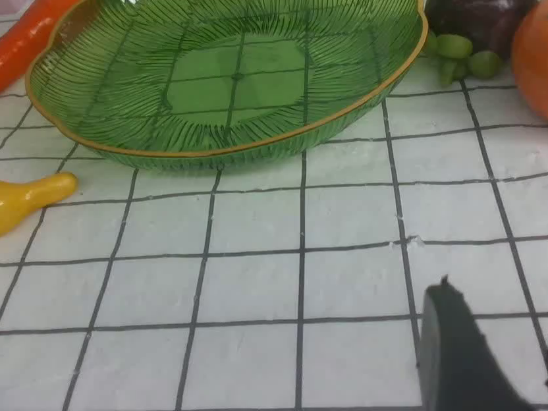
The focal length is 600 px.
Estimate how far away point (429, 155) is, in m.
0.320
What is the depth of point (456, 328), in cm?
9.5
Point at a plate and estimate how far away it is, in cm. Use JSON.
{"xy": [236, 147], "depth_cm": 29.4}
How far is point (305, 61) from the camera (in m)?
0.404
